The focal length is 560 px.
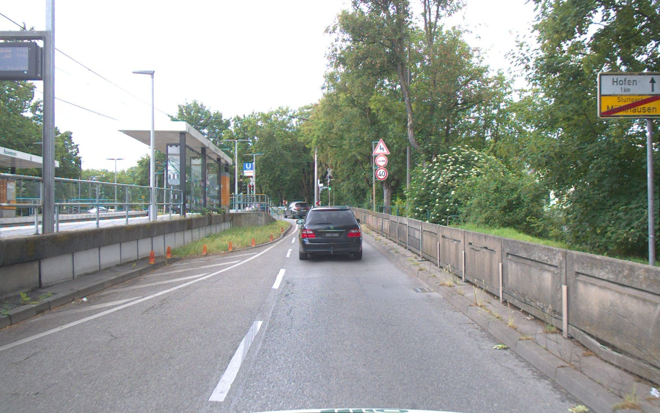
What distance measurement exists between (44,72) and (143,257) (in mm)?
5661

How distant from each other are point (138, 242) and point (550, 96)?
33.5 ft

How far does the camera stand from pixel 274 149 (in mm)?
67161

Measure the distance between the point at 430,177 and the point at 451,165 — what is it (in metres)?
1.28

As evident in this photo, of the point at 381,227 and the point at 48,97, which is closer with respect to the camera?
the point at 48,97

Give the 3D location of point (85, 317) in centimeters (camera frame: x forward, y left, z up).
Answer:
(763, 344, -149)

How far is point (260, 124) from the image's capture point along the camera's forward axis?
2864 inches

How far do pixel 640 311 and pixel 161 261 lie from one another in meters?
11.6

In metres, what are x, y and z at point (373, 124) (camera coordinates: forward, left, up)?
(44.29, -3.05, 6.01)

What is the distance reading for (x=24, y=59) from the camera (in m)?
9.32

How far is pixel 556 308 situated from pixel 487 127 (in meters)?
25.7

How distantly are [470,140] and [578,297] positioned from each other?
25.8 m

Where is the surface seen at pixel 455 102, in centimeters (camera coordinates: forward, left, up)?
(2708, -587, 469)

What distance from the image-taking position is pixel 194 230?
1958 cm

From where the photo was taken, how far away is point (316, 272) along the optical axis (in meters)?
12.8

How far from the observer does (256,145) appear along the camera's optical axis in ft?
224

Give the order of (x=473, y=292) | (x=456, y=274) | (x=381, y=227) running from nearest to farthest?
(x=473, y=292) < (x=456, y=274) < (x=381, y=227)

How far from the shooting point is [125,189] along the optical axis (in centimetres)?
1288

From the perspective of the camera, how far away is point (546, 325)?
21.4 ft

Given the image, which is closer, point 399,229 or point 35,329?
point 35,329

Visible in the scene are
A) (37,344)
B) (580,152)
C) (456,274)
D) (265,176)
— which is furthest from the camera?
(265,176)

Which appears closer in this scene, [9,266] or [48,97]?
[9,266]

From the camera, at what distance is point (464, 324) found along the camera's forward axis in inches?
291
